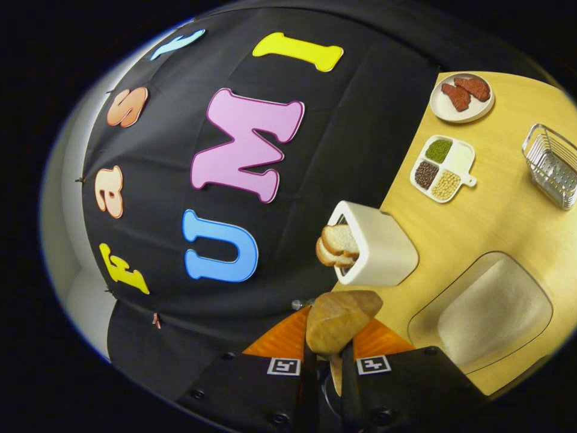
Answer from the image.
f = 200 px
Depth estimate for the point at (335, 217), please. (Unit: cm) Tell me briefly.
Seen from the camera, the point at (335, 217) lies at a depth of 47.8 cm.
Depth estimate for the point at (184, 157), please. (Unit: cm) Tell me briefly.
Seen from the camera, the point at (184, 157) lies at a depth of 51.3 cm.
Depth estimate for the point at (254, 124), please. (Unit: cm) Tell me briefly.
Seen from the camera, the point at (254, 124) lies at a depth of 49.6 cm.
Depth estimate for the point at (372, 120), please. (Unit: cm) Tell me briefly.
Seen from the camera, the point at (372, 120) lies at a depth of 50.4 cm.
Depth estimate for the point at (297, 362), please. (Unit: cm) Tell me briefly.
Seen from the camera, the point at (297, 362) lies at a depth of 6.1 cm.
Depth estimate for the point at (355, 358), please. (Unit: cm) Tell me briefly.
Seen from the camera, the point at (355, 358) lies at a depth of 6.2 cm.
